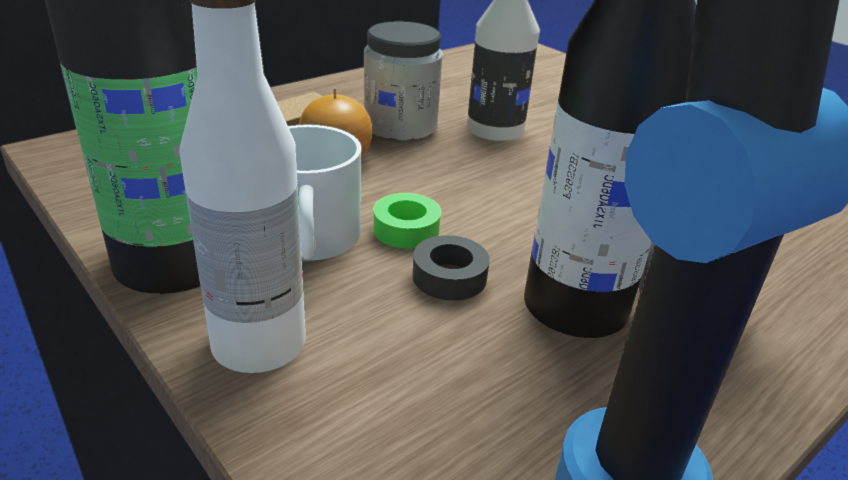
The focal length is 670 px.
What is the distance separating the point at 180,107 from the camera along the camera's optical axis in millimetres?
408

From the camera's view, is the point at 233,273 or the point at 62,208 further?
the point at 62,208

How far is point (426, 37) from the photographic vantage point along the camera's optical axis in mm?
652

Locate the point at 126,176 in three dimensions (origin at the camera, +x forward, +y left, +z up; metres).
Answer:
(0.419, 0.185, 0.039)

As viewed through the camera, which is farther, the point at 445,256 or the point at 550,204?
the point at 445,256

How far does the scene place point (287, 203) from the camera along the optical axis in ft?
1.198

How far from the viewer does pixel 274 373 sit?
1.355 ft

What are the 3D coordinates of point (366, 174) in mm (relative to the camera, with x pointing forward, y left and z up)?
(632, 54, 61)

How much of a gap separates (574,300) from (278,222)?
19.9 cm

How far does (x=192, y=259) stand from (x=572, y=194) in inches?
10.18

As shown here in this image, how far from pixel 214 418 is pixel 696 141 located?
294 millimetres

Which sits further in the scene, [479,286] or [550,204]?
[479,286]

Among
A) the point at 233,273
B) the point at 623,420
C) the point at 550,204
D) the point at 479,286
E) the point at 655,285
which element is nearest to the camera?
the point at 655,285

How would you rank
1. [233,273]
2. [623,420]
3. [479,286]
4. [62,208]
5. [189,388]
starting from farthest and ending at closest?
[62,208]
[479,286]
[189,388]
[233,273]
[623,420]

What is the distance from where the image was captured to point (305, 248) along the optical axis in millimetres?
463

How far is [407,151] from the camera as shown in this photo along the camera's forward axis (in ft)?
2.223

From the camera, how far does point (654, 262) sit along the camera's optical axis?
0.268 metres

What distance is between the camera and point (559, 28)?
4.180 meters

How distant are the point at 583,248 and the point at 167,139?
0.265m

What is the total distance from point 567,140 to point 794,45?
19.3 centimetres

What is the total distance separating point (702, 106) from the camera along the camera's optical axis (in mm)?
220

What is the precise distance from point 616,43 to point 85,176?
473 millimetres

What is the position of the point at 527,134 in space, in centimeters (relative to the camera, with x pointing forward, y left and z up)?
(72.8, -11.2, 11.4)
